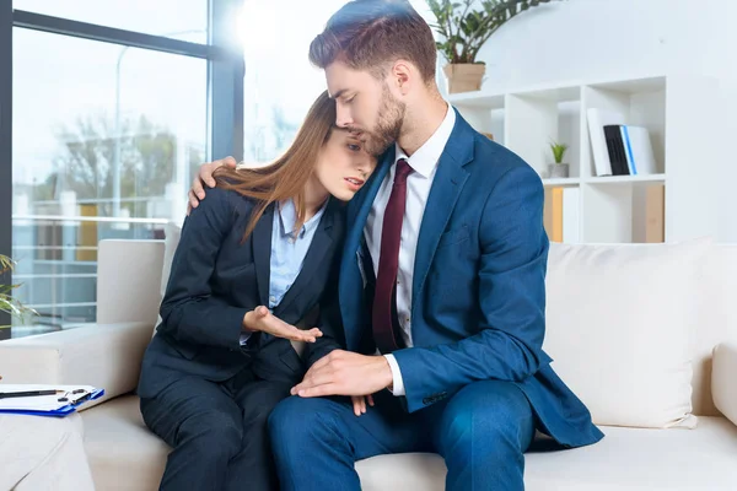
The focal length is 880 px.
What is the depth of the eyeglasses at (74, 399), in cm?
149.8
